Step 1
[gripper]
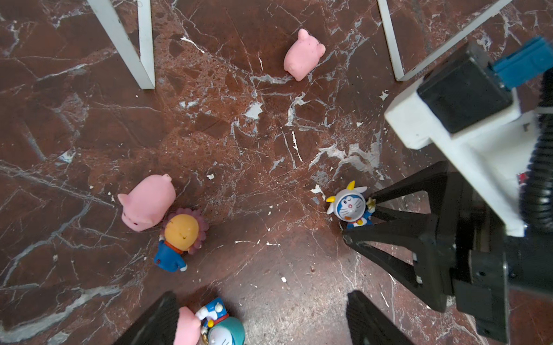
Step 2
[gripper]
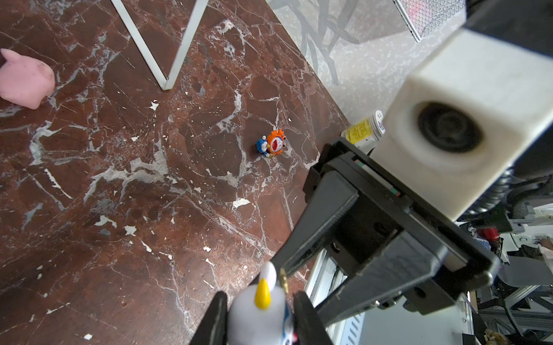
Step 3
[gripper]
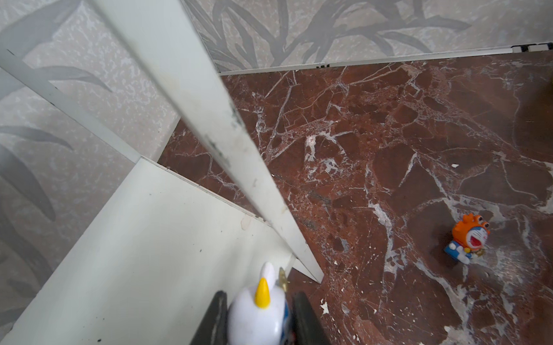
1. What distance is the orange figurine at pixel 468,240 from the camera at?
About 9.6 inches
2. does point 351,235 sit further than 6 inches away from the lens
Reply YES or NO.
YES
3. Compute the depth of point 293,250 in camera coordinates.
About 5.5 inches
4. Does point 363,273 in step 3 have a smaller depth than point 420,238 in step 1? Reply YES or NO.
NO
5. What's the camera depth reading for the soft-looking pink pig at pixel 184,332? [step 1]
About 6.2 inches
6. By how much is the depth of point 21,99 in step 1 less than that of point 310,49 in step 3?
13.6 inches
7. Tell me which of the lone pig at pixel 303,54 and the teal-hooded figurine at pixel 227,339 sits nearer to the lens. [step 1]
The teal-hooded figurine
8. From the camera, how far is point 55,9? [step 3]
About 13.0 inches
